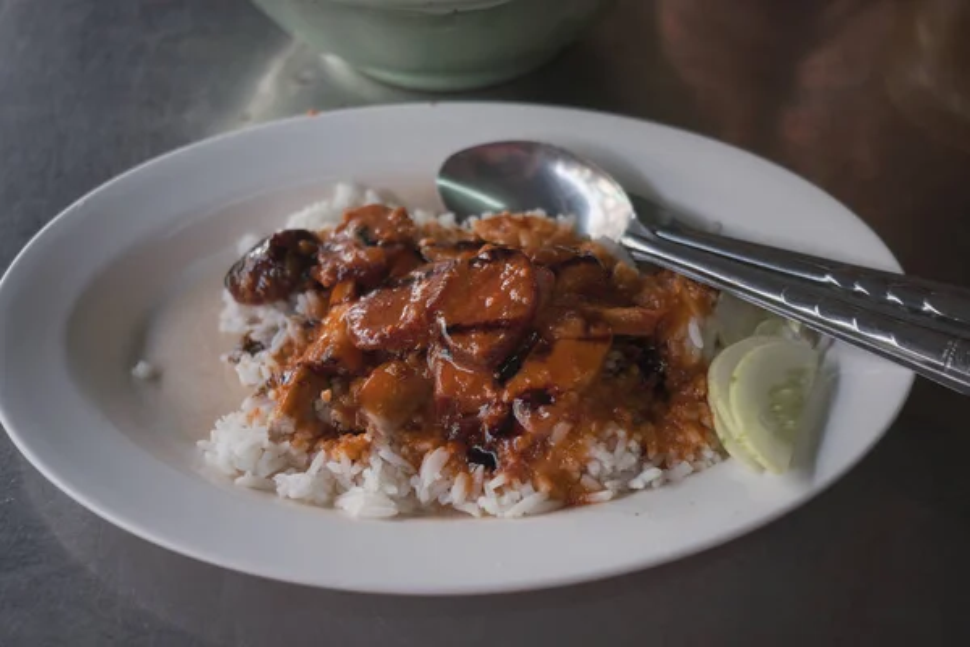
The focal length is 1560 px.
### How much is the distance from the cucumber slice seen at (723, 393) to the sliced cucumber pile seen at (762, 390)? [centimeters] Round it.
1cm

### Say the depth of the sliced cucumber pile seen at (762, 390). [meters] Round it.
0.43m

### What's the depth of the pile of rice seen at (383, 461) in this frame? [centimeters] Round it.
44cm

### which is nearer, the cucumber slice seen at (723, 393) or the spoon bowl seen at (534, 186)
the cucumber slice

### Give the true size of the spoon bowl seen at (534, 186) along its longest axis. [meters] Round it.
0.07m

